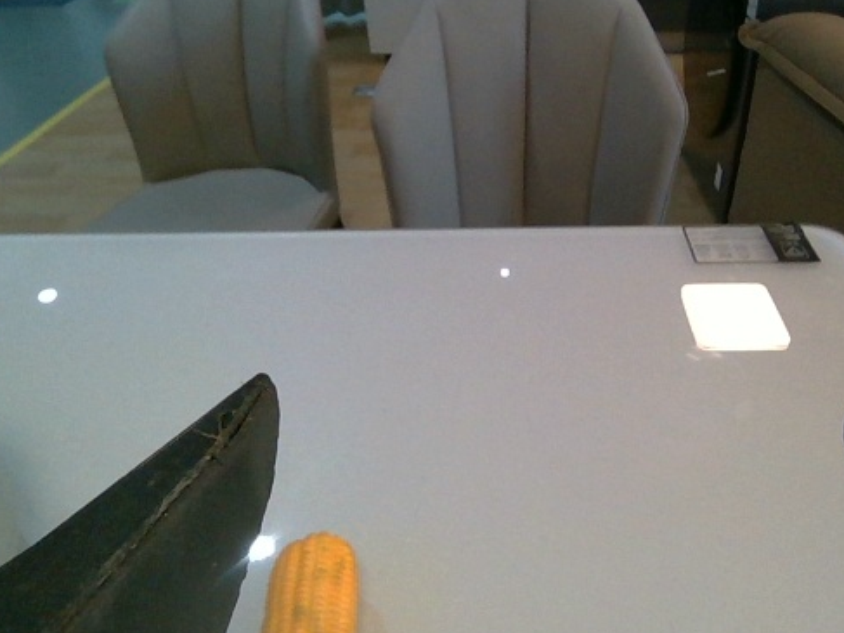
### L/R offset to the corn seen at (314, 583) from the tips? Round it.
11 centimetres left

### Up or down, going by the wrist camera, to point the end effector at the corn seen at (314, 583)?
down

### Approach-axis distance from fingertips to the corn seen at (314, 583), please. Round it.
roughly 15 centimetres

